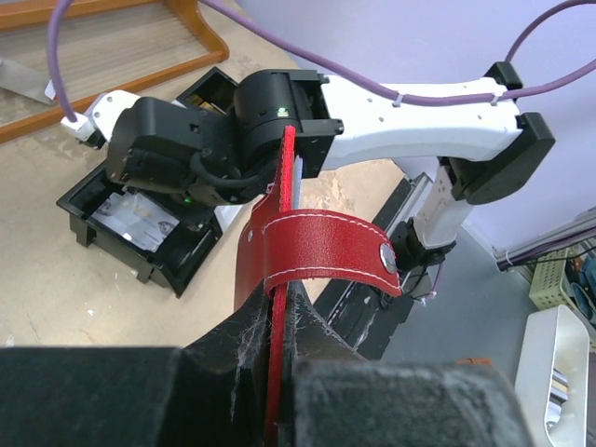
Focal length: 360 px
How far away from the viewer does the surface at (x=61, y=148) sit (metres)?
around 0.518 m
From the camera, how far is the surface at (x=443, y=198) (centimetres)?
around 47.7 cm
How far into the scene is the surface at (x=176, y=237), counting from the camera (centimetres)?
around 53.4 cm
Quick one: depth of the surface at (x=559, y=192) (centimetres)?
around 77.5 cm
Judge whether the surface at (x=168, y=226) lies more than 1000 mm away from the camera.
no
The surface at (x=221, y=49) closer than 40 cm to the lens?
no
